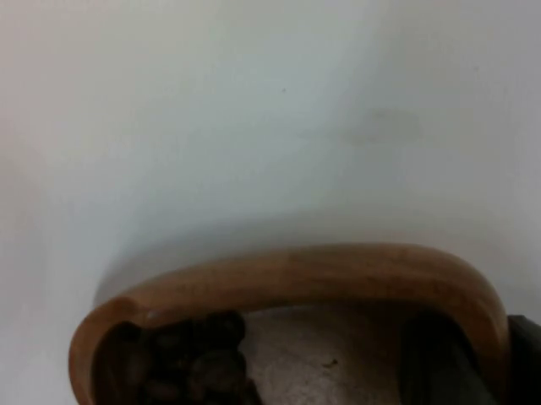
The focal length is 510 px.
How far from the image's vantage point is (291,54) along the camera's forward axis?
0.12 meters

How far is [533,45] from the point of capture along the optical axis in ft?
0.40

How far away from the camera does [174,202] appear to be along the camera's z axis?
12.8cm

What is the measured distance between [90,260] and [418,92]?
9.0 cm

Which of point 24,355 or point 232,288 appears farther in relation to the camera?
point 24,355

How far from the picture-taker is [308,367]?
12.2cm

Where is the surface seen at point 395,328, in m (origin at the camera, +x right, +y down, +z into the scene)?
(0.029, 0.025, 0.118)

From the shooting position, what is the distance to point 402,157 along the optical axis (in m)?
0.13

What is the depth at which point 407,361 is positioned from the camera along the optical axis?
11.2cm

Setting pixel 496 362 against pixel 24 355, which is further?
pixel 24 355

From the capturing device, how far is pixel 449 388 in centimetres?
8.7

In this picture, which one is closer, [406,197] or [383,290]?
[383,290]

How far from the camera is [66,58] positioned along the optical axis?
126mm

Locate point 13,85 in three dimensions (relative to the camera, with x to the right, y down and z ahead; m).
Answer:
(-0.062, -0.032, 0.127)

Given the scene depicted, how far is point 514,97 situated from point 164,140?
0.09 meters

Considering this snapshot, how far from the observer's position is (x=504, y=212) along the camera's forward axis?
0.413 ft

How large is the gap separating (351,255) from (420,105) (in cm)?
4.4

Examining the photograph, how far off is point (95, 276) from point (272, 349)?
48 mm

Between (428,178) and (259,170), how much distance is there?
0.04m

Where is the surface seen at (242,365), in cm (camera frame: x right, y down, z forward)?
(-0.6, 3.5, 12.0)

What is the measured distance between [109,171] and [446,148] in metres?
0.08
